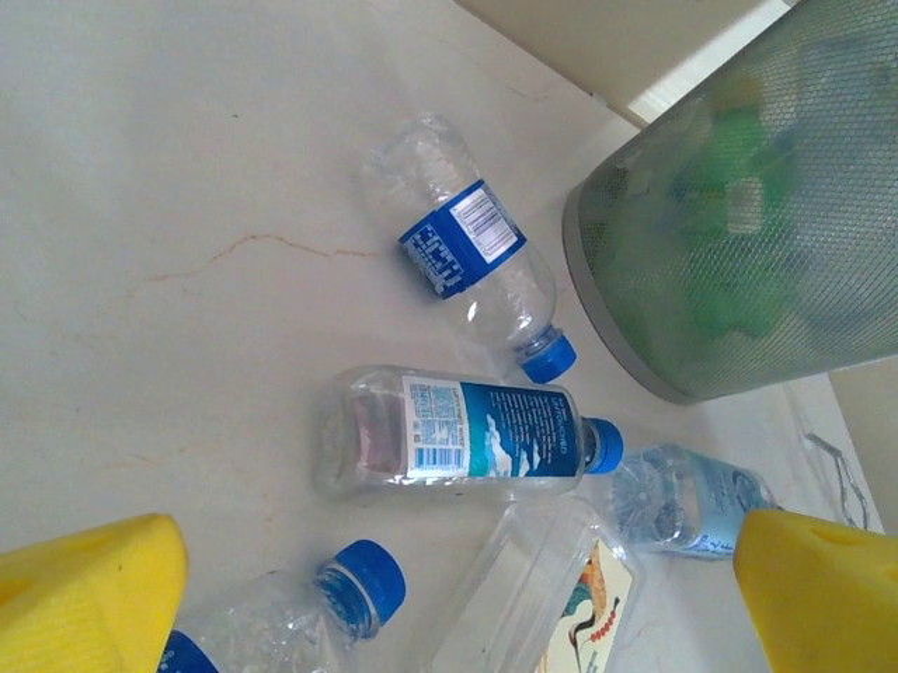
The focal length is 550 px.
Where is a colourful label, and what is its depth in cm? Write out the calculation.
Pixel: (466, 237)
Edges: (423, 270), (504, 210)
Size in pixels = √((504 − 423)² + (270 − 210)²) = 101 px
Actual size ≈ 5.3 cm
Distance from the camera = focal length × actual size ÷ size in pixels = 550 × 5.3 ÷ 101 = 28.9 cm
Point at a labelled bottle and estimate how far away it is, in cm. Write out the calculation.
Pixel: (446, 218)
Edges: (395, 139), (554, 377)
Size in pixels = √((554 − 395)² + (377 − 139)²) = 286 px
Actual size ≈ 15.2 cm
Distance from the camera = focal length × actual size ÷ size in pixels = 550 × 15.2 ÷ 286 = 29.2 cm
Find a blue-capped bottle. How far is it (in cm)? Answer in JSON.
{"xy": [282, 623], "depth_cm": 17.6}
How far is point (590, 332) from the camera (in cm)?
39.8
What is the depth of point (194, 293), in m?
0.233
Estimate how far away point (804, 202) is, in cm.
28.7
